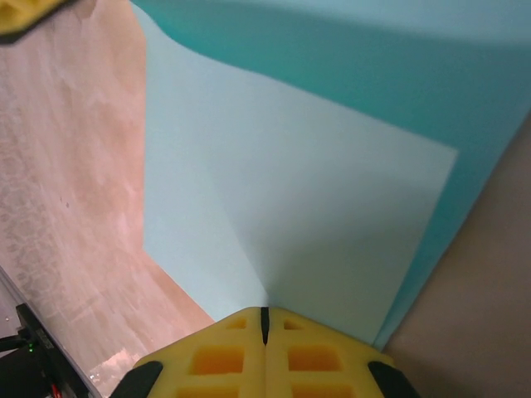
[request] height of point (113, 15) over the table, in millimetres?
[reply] It's 0 millimeters up.
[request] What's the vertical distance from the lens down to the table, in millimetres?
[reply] The camera is at 59 millimeters.
